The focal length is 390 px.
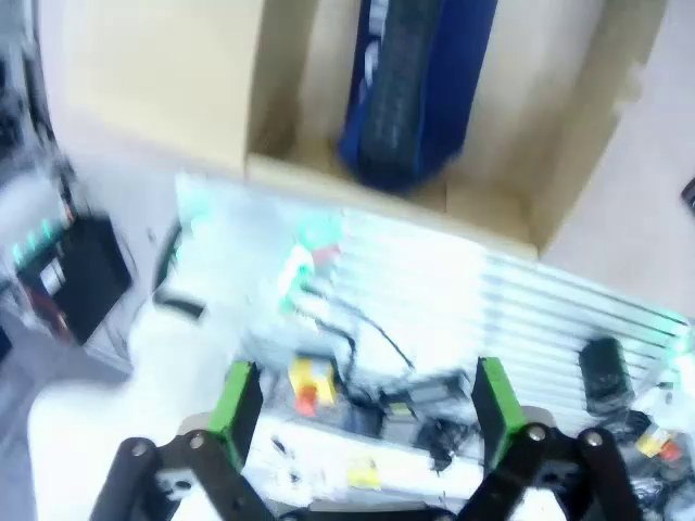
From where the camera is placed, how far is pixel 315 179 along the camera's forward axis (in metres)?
0.224

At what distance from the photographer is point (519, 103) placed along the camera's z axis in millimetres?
232

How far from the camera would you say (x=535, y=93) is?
22.4 centimetres

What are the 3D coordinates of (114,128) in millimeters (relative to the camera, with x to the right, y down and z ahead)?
(-176, -105, 245)

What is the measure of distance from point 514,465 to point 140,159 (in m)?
0.299

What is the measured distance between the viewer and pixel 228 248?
17.40 inches

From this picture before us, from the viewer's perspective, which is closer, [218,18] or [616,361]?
[218,18]

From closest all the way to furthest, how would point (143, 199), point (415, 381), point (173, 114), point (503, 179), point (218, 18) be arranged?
point (218, 18) < point (173, 114) < point (503, 179) < point (415, 381) < point (143, 199)

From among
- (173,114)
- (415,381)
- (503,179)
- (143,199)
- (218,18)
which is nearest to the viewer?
(218,18)

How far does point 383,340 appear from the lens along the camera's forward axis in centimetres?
61.7

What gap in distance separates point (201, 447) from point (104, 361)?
311.9 cm

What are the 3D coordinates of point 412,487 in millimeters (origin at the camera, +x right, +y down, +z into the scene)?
(137, 471, 735)

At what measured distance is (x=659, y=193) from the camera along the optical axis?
0.238m

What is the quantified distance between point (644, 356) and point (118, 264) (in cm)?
222.6

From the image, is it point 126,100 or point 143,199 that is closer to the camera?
point 126,100

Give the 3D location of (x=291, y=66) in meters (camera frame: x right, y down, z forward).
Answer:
(-0.036, -0.128, 0.224)

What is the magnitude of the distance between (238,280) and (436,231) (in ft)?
0.865

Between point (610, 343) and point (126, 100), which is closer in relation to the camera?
point (126, 100)

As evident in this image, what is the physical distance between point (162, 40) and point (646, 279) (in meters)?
0.427

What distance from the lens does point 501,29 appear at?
204mm

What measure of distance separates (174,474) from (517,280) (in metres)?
0.490

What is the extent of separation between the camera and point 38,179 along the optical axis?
1483 millimetres

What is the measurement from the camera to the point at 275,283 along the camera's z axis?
46.8 centimetres
